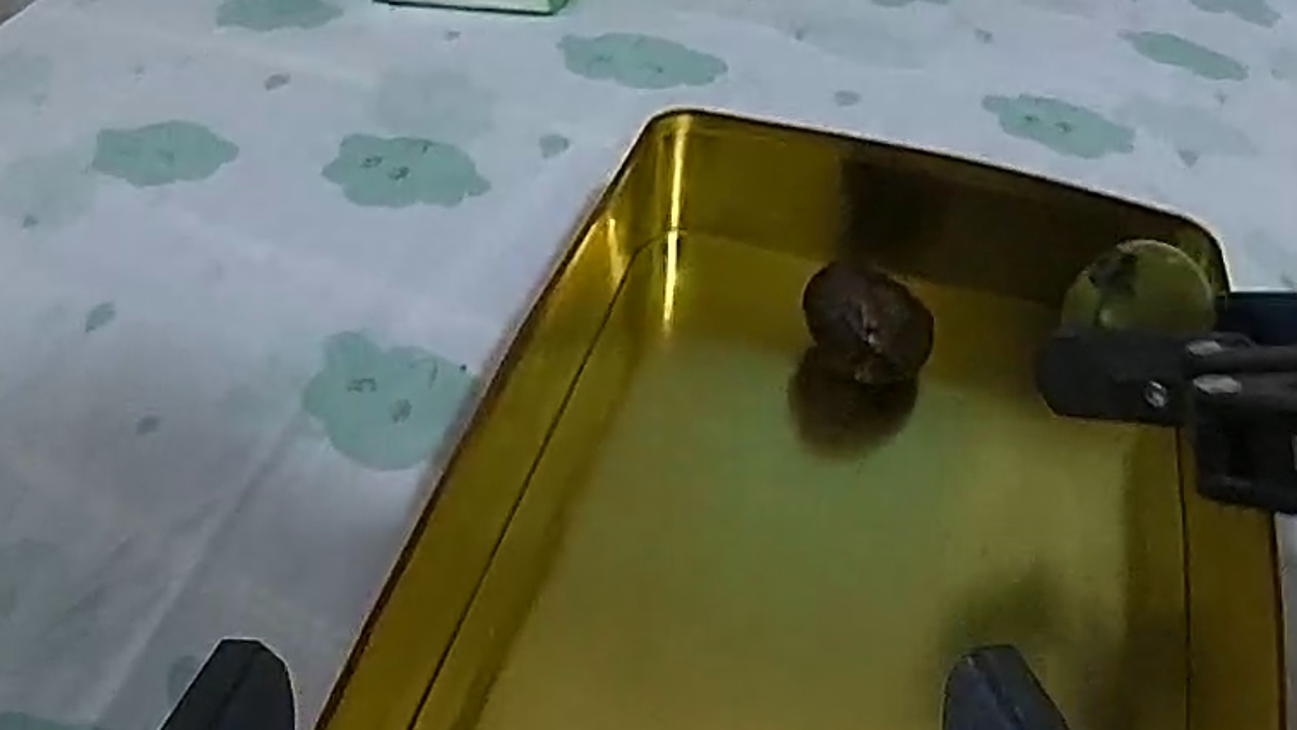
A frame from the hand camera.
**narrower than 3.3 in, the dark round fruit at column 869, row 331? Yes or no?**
yes

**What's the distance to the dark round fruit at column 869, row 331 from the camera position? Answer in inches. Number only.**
11.0

